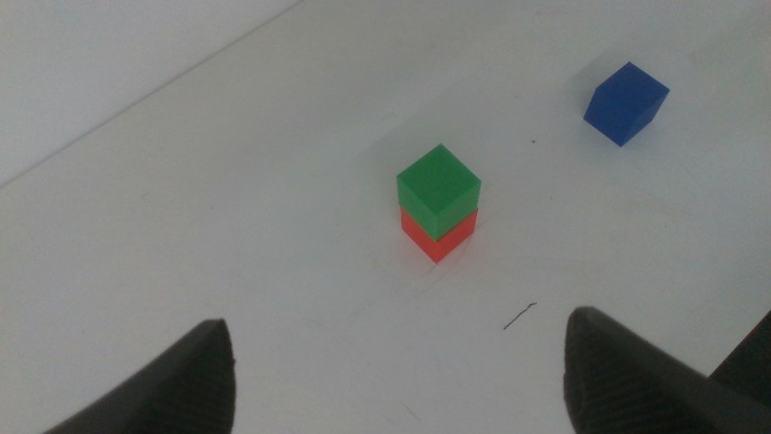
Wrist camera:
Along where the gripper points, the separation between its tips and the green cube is 12 inches.
